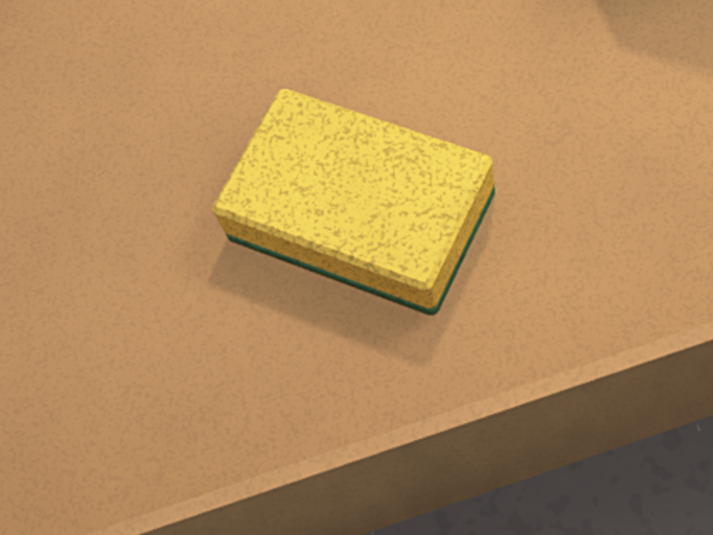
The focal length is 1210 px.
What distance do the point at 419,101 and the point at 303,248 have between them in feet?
0.285

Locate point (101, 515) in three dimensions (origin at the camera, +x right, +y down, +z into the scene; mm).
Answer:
(-90, 88, 428)

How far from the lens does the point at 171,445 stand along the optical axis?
43.6cm

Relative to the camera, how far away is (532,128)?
1.545ft

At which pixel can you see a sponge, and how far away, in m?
[357, 200], 0.439 m

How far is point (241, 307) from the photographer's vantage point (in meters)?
0.456

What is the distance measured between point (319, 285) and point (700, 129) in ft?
0.515

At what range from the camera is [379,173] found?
1.453 feet

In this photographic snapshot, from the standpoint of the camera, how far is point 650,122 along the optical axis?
0.464m

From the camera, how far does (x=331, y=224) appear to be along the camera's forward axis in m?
0.436

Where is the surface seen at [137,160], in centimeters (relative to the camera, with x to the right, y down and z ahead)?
(-8.8, -4.3, 49.3)

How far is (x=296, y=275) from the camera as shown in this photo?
1.504ft

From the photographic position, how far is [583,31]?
487 mm
